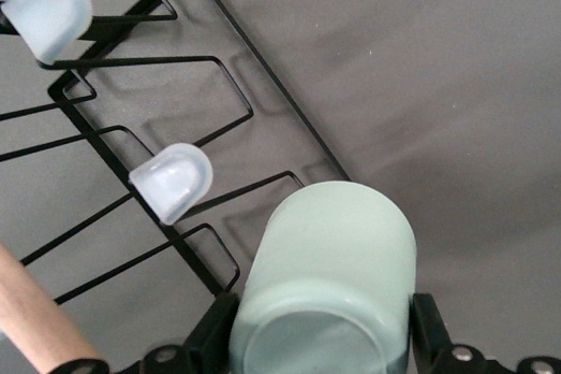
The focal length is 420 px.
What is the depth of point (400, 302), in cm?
13.4
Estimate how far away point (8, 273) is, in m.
0.121
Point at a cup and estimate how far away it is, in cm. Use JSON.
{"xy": [318, 342], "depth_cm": 12.1}
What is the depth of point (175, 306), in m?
0.319
